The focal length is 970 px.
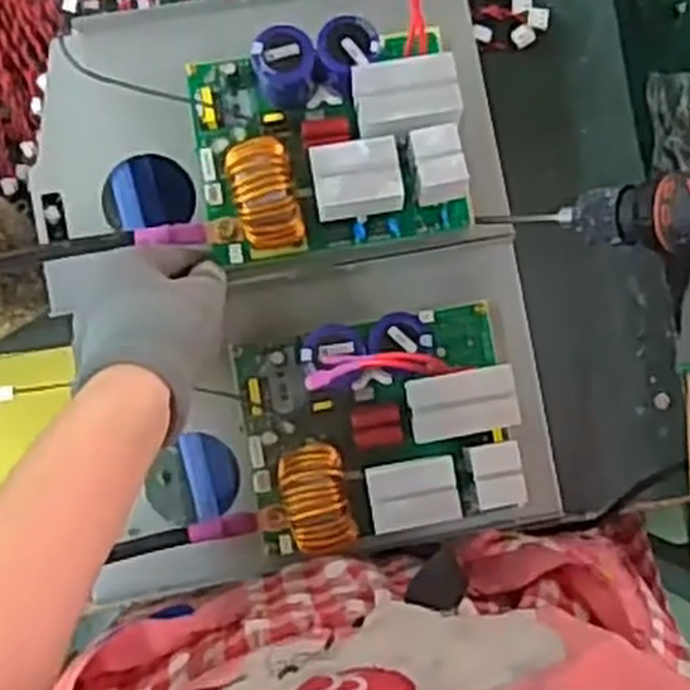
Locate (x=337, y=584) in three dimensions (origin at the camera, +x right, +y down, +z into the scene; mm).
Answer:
(-2, 120, 497)

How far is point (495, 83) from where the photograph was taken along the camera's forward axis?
2.211ft

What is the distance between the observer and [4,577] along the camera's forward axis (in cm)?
38.5

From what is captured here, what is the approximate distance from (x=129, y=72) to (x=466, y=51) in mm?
202

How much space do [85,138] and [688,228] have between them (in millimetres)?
350

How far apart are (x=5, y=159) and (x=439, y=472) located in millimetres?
363

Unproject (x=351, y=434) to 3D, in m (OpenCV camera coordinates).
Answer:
(0.005, 0.050, 0.555)

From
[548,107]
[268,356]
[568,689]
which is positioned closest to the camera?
[568,689]

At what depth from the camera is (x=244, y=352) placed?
1.882ft

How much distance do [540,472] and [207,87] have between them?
297 mm

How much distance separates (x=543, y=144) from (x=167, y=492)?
1.139 ft

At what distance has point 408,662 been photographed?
1.142 ft

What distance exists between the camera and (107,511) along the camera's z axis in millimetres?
427

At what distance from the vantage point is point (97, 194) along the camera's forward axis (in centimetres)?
59.0

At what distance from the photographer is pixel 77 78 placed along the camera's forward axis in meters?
0.59

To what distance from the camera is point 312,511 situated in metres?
0.52

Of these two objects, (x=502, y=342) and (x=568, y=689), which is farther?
(x=502, y=342)

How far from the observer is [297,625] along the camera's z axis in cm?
46.3

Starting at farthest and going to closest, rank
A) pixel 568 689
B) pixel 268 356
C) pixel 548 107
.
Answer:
1. pixel 548 107
2. pixel 268 356
3. pixel 568 689

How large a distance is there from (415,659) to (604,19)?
494mm

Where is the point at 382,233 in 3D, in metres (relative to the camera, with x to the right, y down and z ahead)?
(0.024, -0.065, 0.567)

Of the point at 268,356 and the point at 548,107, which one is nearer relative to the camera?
the point at 268,356
